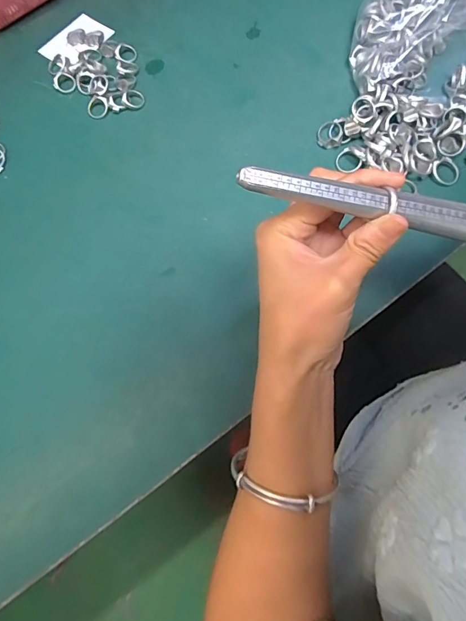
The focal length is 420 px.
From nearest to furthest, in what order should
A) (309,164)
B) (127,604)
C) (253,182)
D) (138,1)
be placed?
(253,182) < (309,164) < (138,1) < (127,604)

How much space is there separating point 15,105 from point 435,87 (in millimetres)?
448

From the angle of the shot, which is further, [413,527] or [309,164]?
[309,164]

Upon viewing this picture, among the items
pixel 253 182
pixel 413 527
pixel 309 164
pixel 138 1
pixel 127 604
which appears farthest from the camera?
pixel 127 604

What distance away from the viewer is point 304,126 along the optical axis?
39.7 cm

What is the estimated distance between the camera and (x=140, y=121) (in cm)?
40.2

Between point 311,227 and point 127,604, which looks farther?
point 127,604

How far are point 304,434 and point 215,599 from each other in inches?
4.23

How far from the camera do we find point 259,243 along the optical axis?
23.5 cm

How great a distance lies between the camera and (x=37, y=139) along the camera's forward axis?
40.5cm

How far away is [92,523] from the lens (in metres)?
0.344

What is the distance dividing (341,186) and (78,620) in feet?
3.462

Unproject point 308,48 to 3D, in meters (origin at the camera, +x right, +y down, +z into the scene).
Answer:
(0.085, -0.296, 0.414)

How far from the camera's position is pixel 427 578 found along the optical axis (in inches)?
7.48

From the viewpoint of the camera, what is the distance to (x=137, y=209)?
1.260ft

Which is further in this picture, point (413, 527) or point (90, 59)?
point (90, 59)

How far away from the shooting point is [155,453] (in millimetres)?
352

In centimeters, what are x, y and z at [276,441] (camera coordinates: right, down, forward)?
(2.3, 6.5, 25.0)

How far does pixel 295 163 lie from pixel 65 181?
22.8 centimetres

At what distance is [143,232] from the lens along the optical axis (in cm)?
38.0

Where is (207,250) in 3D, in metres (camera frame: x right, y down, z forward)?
(-0.023, -0.061, 0.375)

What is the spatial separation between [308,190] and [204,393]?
0.206m

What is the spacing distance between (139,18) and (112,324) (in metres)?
0.366
